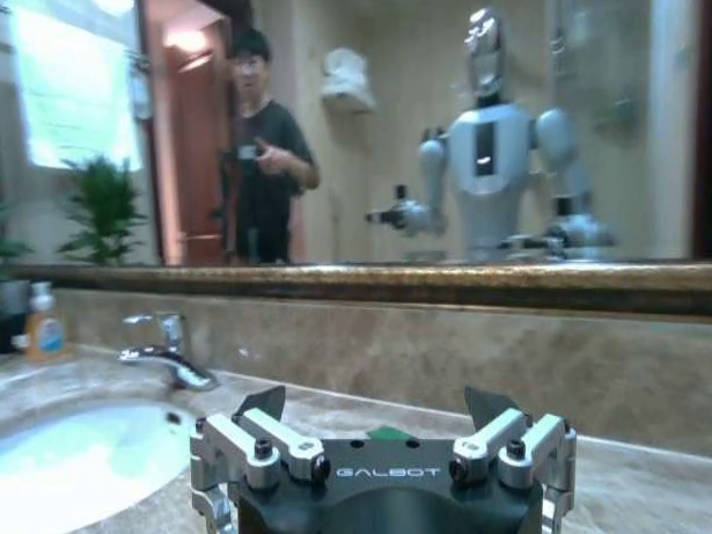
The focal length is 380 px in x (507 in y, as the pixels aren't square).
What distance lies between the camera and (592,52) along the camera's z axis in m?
2.405

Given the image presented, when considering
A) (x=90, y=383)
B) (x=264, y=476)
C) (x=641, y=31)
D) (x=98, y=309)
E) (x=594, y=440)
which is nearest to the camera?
(x=264, y=476)

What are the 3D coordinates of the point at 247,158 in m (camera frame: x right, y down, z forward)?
(-0.508, -0.381, 1.768)

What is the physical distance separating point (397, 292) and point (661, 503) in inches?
14.66

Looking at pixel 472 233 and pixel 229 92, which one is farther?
pixel 229 92

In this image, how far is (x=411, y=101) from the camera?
286.3cm

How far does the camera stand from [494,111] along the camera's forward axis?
1287 mm

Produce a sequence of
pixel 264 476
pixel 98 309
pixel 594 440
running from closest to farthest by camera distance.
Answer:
pixel 264 476 → pixel 594 440 → pixel 98 309

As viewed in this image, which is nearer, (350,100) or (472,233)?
(472,233)

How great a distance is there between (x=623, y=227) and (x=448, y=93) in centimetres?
131.5

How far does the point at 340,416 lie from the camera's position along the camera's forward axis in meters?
0.614

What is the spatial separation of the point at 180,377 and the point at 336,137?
7.267 feet

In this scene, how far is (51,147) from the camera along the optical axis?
146.9 cm

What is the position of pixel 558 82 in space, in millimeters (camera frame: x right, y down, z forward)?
(1362, -928, 2539)

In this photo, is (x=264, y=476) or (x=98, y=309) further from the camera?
(x=98, y=309)

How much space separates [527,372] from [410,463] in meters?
0.466

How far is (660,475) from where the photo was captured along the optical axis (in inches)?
16.49

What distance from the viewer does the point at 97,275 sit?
1.064 m

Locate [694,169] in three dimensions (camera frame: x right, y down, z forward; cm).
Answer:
(115.4, -24.8, 128.4)

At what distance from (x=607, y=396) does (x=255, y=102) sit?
1.767 m

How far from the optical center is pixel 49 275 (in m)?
1.157

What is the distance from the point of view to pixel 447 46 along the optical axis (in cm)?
271.6

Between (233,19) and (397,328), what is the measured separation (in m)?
2.333
